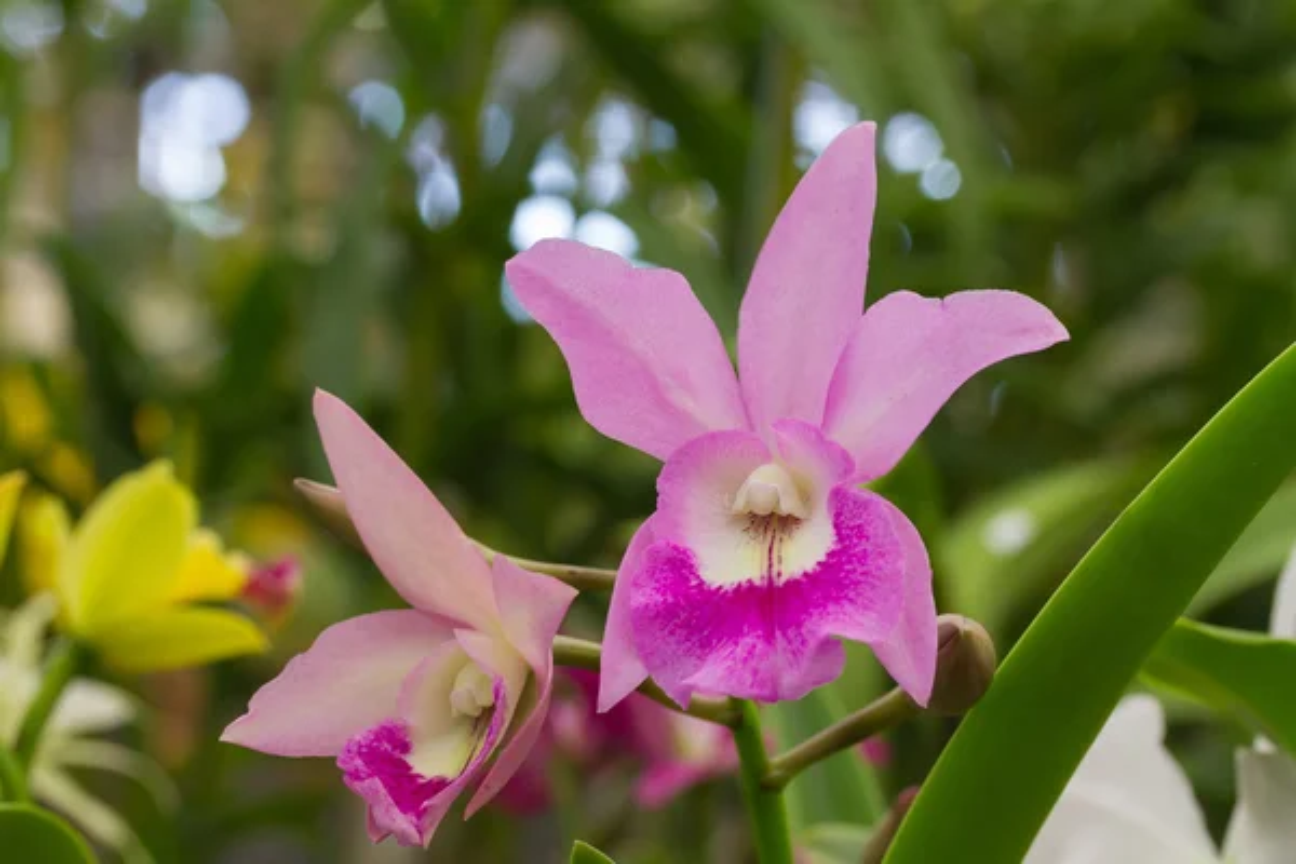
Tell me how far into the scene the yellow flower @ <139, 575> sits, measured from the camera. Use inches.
18.8
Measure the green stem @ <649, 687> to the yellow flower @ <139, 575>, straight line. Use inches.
6.7
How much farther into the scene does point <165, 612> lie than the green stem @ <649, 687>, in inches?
5.0
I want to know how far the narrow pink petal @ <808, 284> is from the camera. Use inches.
14.2
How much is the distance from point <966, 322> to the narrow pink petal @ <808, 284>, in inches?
1.2
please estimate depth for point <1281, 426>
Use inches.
13.3
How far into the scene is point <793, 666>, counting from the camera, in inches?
12.7
